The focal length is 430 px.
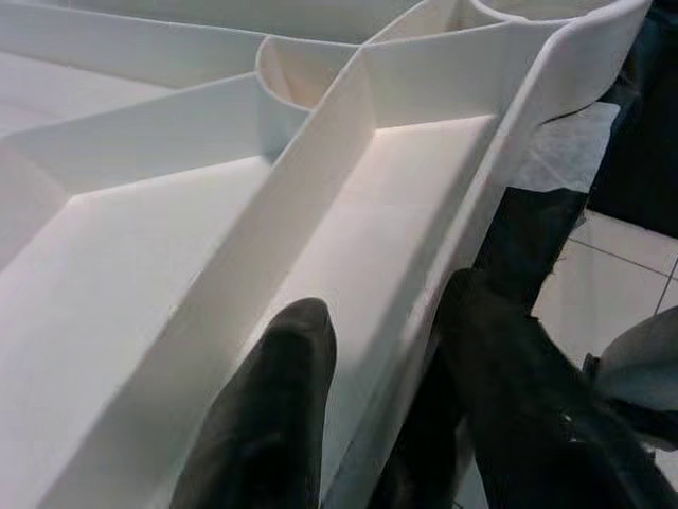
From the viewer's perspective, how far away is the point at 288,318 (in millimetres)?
86

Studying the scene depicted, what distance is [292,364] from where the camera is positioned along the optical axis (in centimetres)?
7.2

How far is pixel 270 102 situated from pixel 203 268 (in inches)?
2.96

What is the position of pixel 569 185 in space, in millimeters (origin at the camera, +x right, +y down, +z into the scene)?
(68, -21, 123)

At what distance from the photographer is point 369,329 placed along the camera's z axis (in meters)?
0.119

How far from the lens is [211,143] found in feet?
0.565

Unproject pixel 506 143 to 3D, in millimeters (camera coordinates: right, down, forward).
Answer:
(48, -33, 121)

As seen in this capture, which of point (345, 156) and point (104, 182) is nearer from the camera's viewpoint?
point (345, 156)

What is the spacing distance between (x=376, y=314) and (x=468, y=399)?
5.0 cm

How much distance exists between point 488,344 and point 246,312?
0.071 meters

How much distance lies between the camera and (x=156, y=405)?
9.7 cm

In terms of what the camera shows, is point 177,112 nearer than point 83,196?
Yes

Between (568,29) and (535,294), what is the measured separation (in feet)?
0.252

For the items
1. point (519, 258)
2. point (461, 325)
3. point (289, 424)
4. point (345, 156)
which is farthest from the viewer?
point (345, 156)

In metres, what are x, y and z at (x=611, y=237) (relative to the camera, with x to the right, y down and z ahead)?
(0.564, -0.043, 0.867)

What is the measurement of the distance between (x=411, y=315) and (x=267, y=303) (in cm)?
5.6

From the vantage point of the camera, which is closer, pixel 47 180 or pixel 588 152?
pixel 588 152

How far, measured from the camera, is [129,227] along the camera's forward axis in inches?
7.30

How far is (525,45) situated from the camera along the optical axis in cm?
13.1

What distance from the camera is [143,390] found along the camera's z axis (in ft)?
0.309

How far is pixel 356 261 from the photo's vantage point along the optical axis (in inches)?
5.26

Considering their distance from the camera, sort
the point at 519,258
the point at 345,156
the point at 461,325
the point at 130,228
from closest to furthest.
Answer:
the point at 461,325 → the point at 519,258 → the point at 345,156 → the point at 130,228

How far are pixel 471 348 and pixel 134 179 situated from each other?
0.574 feet
